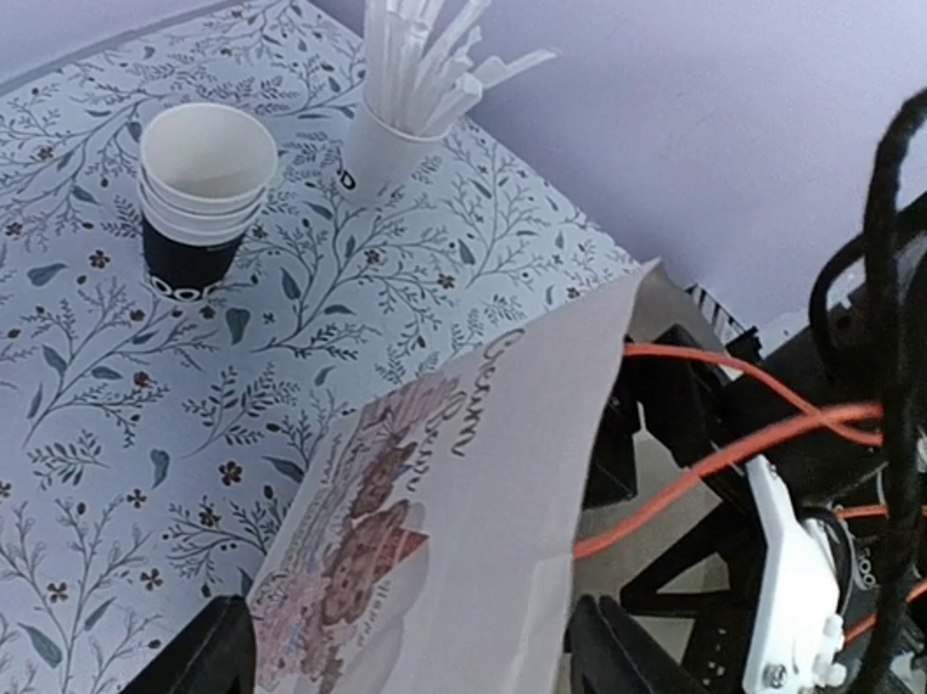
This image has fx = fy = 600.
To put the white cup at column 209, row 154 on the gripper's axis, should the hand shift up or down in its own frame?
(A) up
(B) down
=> (A) up
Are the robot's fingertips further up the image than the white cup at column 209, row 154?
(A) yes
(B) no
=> (B) no
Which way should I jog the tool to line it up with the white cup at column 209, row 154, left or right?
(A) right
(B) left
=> (B) left
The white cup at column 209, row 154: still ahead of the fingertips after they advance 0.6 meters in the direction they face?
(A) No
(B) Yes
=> (A) No
